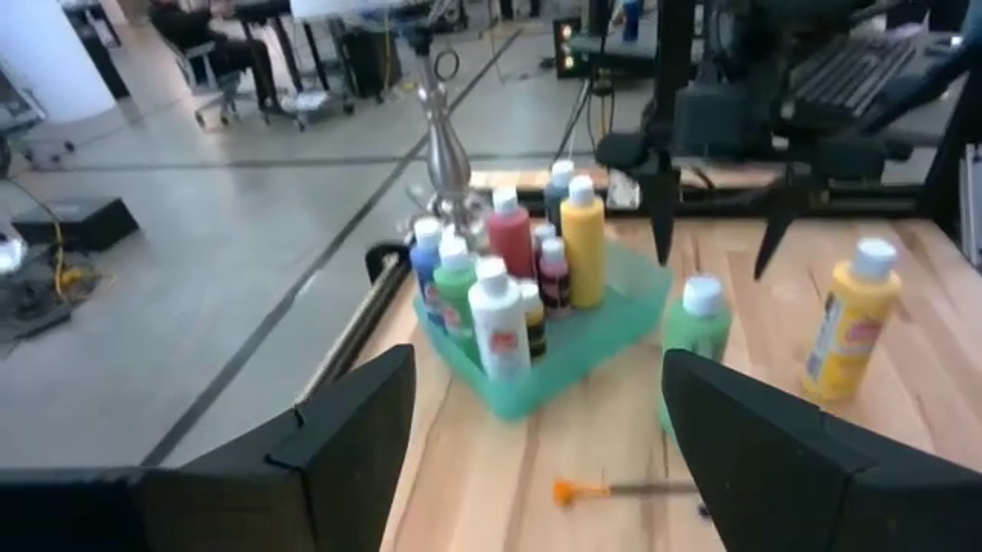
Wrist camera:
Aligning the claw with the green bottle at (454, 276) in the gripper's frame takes 0.051 metres left and 0.106 metres down.
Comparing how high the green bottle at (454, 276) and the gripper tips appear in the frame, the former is higher.
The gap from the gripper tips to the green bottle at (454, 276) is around 0.375 metres.
